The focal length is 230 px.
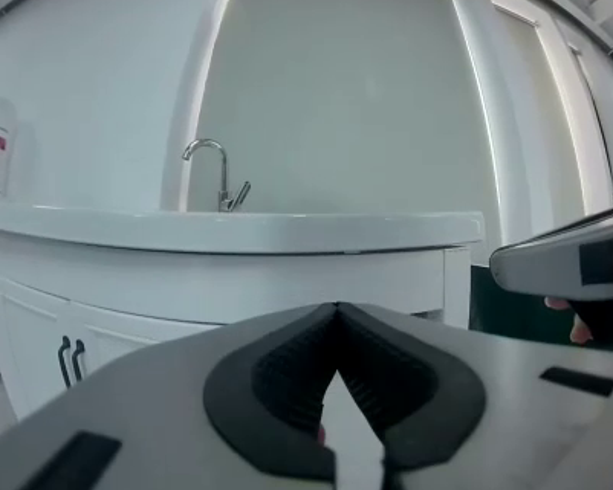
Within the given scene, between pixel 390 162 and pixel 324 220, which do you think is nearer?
pixel 324 220

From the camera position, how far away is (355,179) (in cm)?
92.9

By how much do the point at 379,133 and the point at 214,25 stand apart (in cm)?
103.5

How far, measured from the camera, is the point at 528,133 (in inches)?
30.73

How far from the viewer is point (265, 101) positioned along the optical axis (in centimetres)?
88.9

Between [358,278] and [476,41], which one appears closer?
[358,278]

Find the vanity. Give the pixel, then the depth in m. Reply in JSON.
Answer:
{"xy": [230, 228], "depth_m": 0.276}

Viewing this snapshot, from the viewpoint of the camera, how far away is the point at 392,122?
0.91 m

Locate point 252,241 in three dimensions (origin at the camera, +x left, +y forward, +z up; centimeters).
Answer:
(6.4, 28.0, 0.3)

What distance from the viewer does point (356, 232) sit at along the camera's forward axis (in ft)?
0.95

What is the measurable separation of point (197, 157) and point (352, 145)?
668 mm

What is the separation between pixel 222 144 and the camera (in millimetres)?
901

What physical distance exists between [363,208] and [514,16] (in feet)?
7.43

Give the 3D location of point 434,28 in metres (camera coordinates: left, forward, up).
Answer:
(-0.756, 0.868, 1.285)

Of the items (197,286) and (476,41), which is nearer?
(197,286)

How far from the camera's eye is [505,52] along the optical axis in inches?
29.41

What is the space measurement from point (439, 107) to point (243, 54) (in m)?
1.03

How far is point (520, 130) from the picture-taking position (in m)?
0.78
